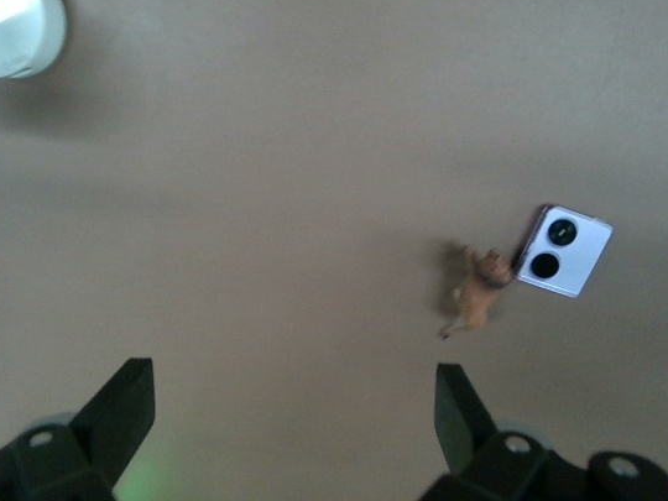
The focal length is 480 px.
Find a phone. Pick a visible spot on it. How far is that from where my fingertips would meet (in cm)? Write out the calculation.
Where the fingertips would meet: at (295, 390), depth ≈ 16.4 cm
Phone: at (564, 246), depth ≈ 50.0 cm
Forward = object depth - fingertip depth = 50.0 - 16.4 = 33.6 cm
Right of the fingertips ≈ 26.1 cm
Down from the fingertips ≈ -2.3 cm
Straight-line distance = √(forward² + right² + down²) = √(33.6² + 26.1² + (-2.3)²) = 42.6 cm
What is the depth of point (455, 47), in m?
0.47
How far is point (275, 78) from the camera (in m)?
0.47
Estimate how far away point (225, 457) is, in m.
0.60
